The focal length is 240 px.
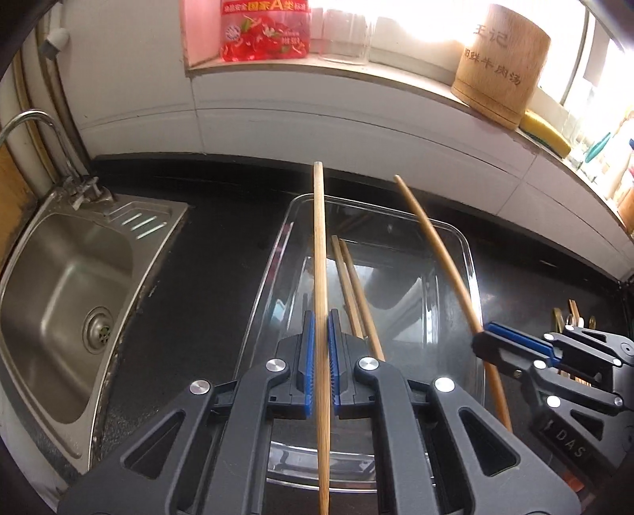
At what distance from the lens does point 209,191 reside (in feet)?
1.05

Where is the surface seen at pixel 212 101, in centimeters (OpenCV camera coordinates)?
(-13.1, -19.4, 23.9)

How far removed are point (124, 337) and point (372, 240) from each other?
30.6 cm

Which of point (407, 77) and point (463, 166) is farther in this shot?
point (463, 166)

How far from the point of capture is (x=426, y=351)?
21.6 cm

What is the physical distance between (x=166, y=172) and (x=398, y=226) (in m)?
0.36

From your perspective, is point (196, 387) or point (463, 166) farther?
point (463, 166)

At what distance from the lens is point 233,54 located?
194mm

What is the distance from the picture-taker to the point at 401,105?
21.3cm

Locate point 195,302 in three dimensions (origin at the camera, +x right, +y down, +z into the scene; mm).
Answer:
(-127, 48, 227)

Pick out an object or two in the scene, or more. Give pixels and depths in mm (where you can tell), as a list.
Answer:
- faucet (40, 118)
- steel sink (71, 269)
- red bottle (265, 31)
- clear tray (465, 255)
- wooden holder (499, 63)
- bamboo chopstick (320, 237): 147 mm

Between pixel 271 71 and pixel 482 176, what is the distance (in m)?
0.28

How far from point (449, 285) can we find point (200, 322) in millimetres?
282

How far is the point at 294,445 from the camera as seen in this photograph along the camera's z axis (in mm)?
160

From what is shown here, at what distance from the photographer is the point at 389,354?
0.21 m

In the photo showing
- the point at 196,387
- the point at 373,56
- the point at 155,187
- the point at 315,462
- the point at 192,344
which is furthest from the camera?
the point at 155,187

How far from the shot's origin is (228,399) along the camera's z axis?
2.65 inches

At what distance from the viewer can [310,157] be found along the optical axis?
29.3cm
